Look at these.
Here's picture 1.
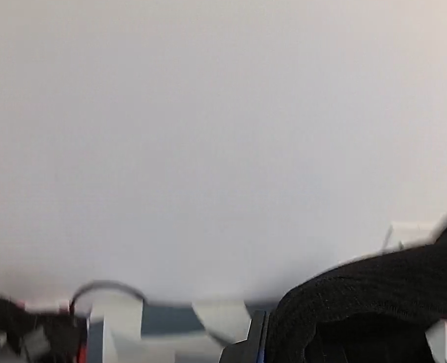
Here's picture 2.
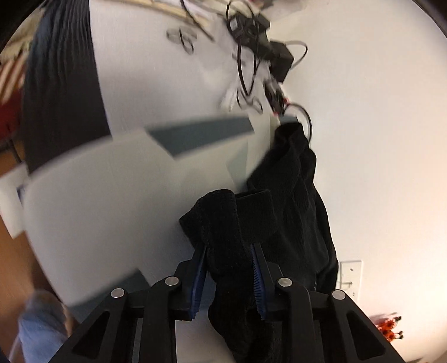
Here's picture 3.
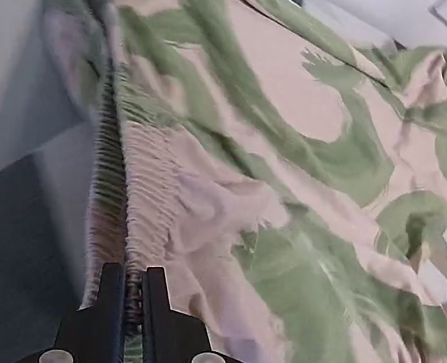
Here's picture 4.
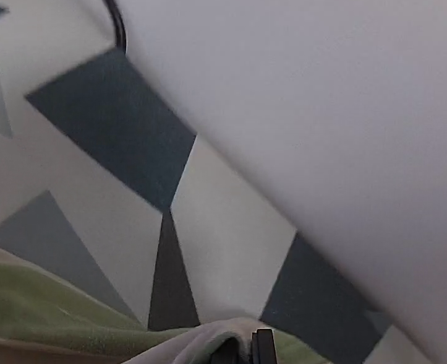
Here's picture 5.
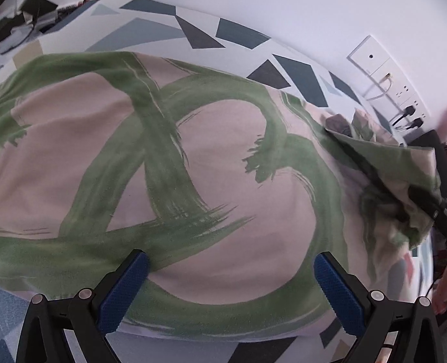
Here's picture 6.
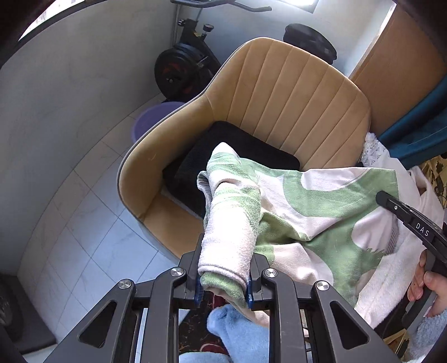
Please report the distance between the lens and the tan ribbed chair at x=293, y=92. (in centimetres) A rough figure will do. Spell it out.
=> Thirty-two centimetres
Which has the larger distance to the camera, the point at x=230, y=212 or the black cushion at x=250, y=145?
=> The black cushion at x=250, y=145
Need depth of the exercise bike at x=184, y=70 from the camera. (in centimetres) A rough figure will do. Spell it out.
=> Seventy-five centimetres
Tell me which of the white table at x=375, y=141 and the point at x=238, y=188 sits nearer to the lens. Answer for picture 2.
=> The point at x=238, y=188
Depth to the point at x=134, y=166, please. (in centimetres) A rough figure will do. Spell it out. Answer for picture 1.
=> Thirty-eight centimetres
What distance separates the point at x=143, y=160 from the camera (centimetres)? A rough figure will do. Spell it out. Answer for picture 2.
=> Fourteen centimetres
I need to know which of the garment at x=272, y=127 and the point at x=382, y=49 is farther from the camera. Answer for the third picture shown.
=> The point at x=382, y=49
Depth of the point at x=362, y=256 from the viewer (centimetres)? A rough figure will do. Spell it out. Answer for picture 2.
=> Forty-eight centimetres
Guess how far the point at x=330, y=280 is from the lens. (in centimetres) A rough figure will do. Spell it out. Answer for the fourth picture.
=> Twenty-four centimetres
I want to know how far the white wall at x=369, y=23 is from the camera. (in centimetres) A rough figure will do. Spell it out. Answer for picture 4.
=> Sixteen centimetres
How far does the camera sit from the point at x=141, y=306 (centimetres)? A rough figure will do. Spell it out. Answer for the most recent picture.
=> Six centimetres
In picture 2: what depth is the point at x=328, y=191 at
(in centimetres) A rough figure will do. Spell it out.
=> Fifty-two centimetres
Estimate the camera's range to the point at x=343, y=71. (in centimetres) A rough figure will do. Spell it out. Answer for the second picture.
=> Thirty-six centimetres
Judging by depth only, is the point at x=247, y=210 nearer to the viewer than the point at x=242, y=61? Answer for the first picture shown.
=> No
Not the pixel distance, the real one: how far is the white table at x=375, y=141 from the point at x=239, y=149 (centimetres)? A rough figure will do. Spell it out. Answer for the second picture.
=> Forty-four centimetres
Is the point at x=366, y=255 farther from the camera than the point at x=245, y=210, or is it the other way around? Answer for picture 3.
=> The point at x=366, y=255
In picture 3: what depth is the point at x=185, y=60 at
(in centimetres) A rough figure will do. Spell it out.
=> Twenty-four centimetres
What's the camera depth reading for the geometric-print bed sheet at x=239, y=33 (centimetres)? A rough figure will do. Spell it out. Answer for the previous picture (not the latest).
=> Twenty-seven centimetres
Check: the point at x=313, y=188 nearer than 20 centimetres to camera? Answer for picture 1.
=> No
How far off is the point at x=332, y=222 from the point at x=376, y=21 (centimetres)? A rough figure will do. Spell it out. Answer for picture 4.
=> Thirteen centimetres
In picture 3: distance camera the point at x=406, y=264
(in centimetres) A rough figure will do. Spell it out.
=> Twenty-nine centimetres
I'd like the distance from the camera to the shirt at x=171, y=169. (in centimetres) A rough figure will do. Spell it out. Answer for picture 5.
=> Thirteen centimetres
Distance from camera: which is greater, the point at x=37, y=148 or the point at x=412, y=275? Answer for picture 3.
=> The point at x=412, y=275
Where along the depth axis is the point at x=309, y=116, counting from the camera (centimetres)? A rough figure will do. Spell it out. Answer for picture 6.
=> Thirty-four centimetres
